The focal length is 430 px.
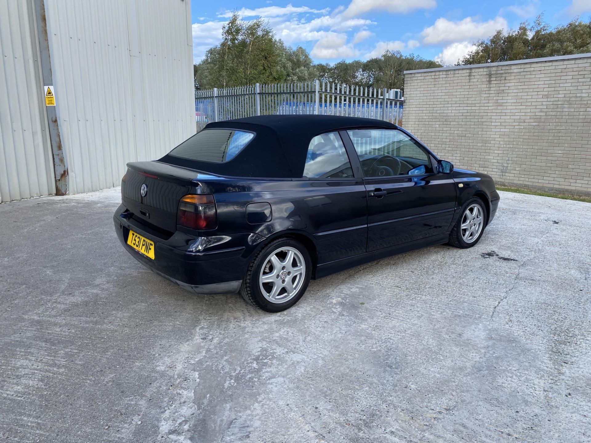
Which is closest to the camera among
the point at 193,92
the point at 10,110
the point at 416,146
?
the point at 416,146

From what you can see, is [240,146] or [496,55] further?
[496,55]

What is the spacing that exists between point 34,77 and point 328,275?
21.4 feet

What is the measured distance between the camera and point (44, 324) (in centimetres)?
320

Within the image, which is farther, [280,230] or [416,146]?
[416,146]

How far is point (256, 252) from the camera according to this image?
3.16 meters

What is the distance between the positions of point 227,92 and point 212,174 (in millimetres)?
11745

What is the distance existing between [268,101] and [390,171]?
8.98 metres

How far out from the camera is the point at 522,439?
2.13 m

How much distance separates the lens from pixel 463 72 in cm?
1151

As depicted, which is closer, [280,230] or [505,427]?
[505,427]

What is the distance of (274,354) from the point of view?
2863mm

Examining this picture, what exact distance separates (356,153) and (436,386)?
2.10 m

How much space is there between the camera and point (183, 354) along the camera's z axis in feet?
9.35

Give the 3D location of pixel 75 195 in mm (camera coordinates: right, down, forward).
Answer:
(-4048, -473, 7832)

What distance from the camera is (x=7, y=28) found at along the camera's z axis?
673 cm

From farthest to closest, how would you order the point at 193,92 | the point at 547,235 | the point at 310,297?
the point at 193,92 → the point at 547,235 → the point at 310,297

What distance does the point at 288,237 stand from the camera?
3344mm

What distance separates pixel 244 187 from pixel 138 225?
1037 mm

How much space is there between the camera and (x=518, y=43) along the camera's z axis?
2878cm

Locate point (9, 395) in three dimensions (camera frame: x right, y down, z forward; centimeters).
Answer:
(-160, 98, 239)

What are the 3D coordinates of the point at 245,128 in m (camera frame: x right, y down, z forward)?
(-0.44, -0.82, 3.75)

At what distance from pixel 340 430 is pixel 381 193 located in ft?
7.40
